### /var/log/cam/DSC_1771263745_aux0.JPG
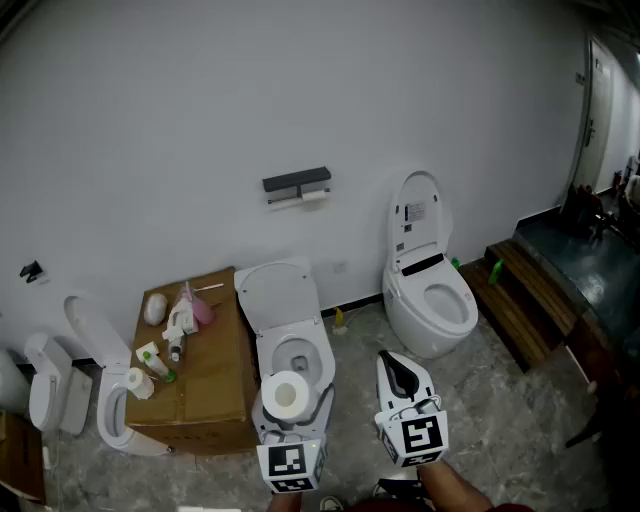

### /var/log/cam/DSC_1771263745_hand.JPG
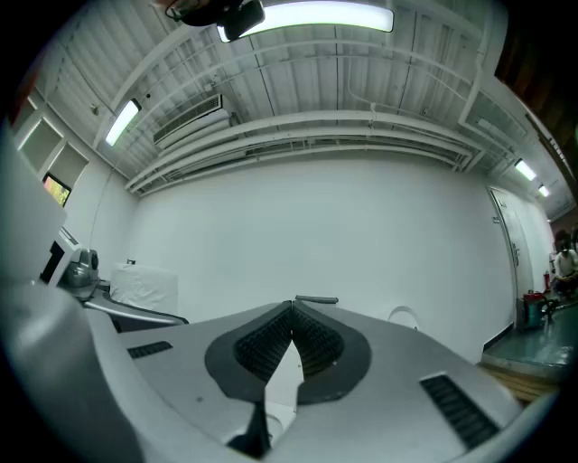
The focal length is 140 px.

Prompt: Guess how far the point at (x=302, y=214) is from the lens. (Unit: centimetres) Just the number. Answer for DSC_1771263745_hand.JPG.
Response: 125

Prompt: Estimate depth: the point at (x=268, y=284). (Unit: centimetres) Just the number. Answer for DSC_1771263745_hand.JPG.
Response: 106

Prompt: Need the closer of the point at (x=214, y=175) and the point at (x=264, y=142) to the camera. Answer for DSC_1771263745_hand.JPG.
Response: point at (x=264, y=142)

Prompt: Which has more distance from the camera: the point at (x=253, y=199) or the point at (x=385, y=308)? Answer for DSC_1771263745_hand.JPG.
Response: point at (x=253, y=199)

